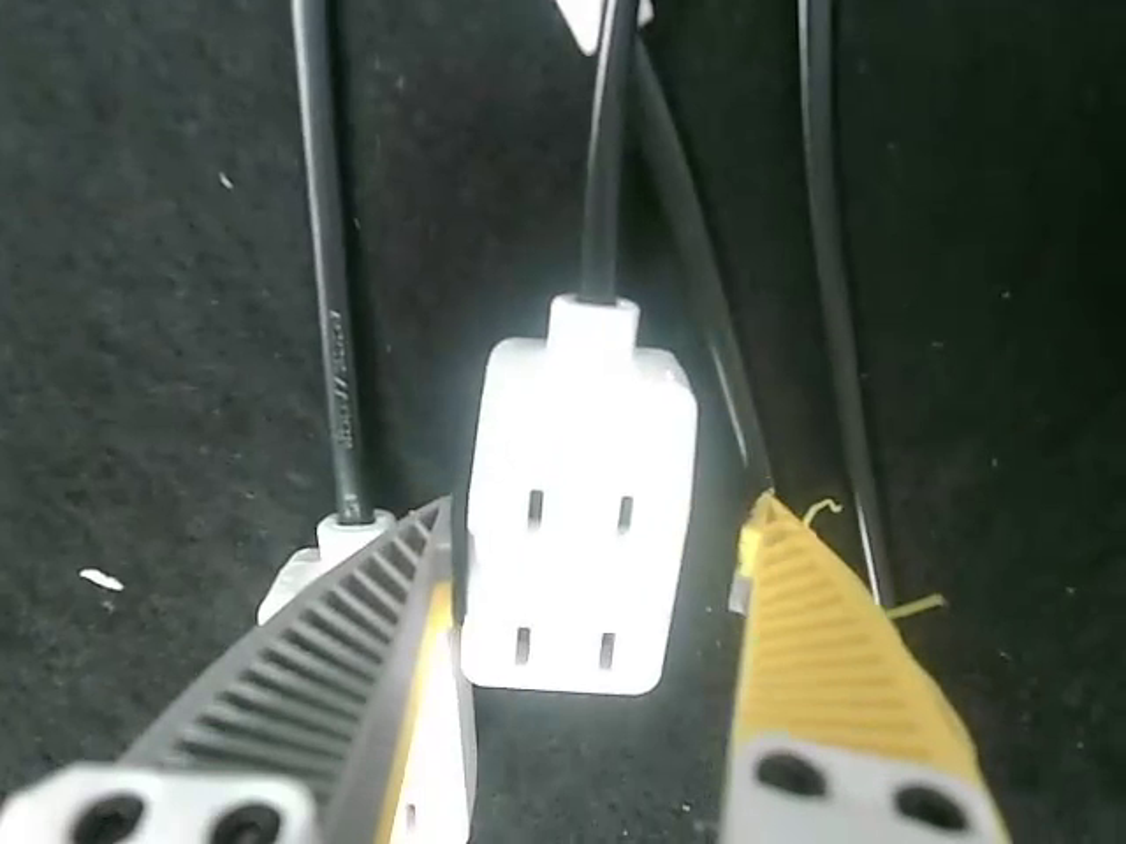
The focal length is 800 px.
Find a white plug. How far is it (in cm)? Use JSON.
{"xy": [584, 458], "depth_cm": 9.9}
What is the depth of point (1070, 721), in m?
0.132
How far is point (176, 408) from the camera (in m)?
0.122
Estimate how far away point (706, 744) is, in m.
0.137
